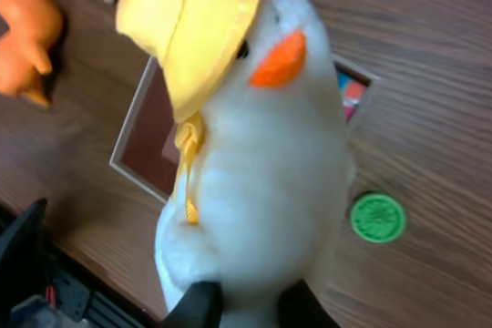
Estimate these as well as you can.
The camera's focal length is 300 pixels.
Quick check: fingertips to the green disc at 378,214, along the approach axis, how far?
Options: 0.18 m | 0.26 m
0.18 m
Tell me the sideways distance I'd have to cover to line up with the green disc at 378,214.
Options: right: 0.13 m | left: 0.13 m
right: 0.13 m
How far is the fingertip position from the plush duck at 248,228?
Options: 0.05 m | 0.02 m | 0.01 m
0.02 m
